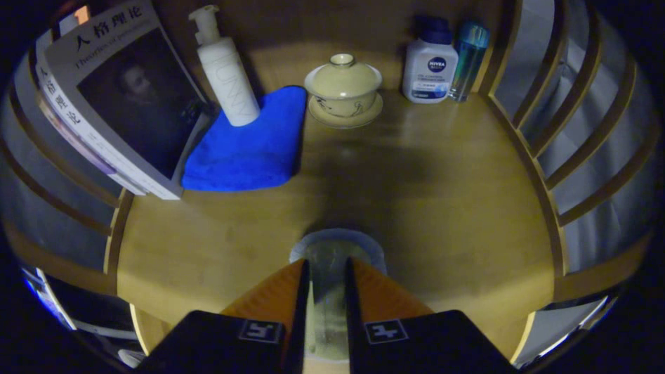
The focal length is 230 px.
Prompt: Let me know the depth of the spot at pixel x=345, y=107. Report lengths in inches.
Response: Approx. 8.7 inches

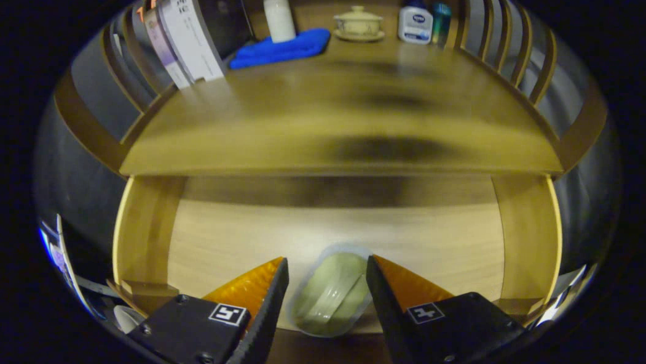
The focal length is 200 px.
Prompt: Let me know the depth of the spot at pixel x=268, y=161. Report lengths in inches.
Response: Approx. 5.2 inches

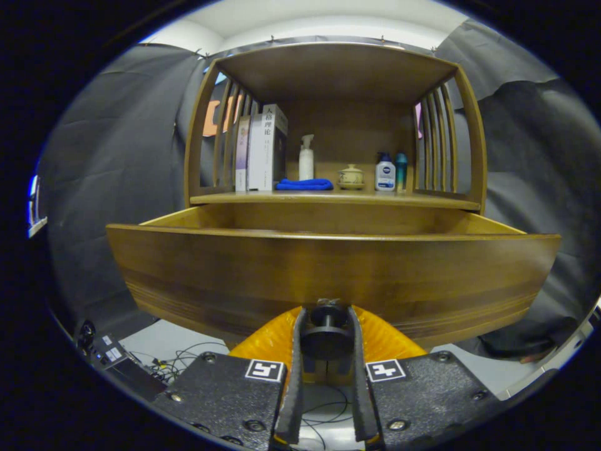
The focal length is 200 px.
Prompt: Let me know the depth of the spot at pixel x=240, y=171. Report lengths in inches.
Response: Approx. 19.8 inches

